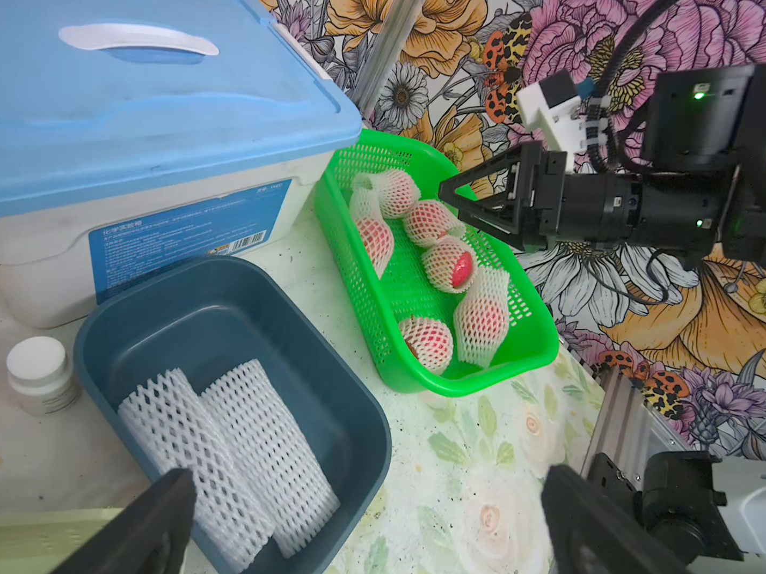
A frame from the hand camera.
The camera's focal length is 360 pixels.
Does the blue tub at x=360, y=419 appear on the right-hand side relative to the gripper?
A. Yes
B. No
B

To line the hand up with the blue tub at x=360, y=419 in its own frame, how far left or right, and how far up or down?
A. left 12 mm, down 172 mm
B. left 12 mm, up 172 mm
A

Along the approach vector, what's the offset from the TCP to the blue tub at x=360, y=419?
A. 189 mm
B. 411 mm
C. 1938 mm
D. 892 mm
A

